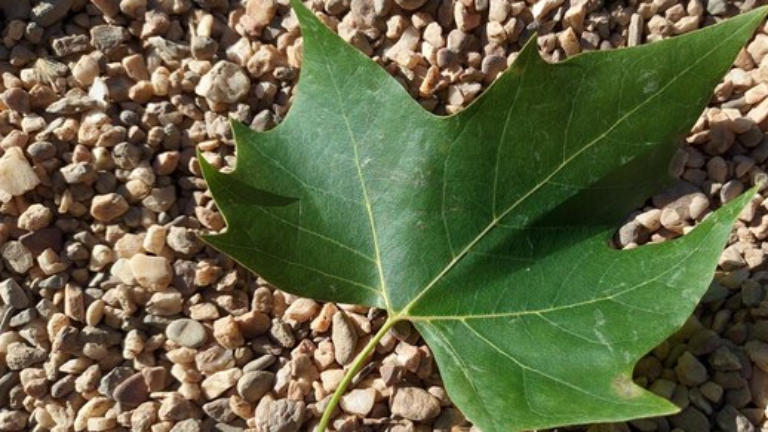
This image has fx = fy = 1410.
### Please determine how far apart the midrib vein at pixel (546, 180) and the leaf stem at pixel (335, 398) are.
It comes to 0.09 m.

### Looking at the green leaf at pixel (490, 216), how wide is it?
Close to 0.16 m.

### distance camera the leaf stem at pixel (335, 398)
Somewhere near 0.44 m.

